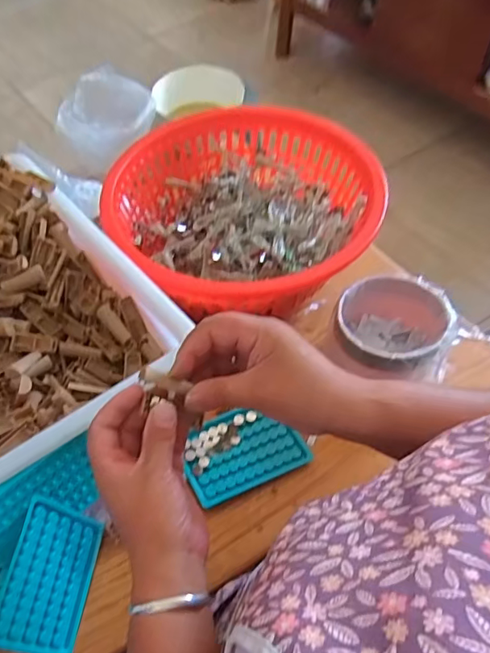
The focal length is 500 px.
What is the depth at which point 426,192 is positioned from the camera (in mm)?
1707

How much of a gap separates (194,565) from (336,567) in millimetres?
142

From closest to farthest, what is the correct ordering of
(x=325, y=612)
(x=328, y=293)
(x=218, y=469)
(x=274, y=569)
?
(x=325, y=612) → (x=274, y=569) → (x=218, y=469) → (x=328, y=293)

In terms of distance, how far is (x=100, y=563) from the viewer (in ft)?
1.509

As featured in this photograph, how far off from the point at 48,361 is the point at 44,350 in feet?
0.056

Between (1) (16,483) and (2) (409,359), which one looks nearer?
(1) (16,483)

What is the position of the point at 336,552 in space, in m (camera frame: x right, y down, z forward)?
(0.042, 0.105, 0.220)

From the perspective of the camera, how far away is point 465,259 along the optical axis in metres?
1.544

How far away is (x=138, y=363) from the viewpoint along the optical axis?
1.757 ft

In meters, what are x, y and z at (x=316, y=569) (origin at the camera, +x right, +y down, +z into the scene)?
(0.032, 0.111, 0.213)

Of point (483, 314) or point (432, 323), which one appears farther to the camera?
point (483, 314)

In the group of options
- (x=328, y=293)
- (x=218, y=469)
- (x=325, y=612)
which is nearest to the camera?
(x=325, y=612)

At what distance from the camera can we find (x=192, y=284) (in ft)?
1.824

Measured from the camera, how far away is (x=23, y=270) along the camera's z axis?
568 mm

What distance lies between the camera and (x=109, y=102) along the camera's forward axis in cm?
84.3

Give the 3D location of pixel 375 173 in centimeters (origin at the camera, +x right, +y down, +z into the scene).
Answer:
(14.0, -15.6, 64.1)

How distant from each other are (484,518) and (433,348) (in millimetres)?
350

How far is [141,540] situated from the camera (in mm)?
307

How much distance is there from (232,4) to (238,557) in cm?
250.3

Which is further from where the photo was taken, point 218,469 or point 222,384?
point 218,469

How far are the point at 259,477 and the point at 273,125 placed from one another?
46.9cm

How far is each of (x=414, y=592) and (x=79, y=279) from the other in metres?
0.506

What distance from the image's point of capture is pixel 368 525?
0.770 ft
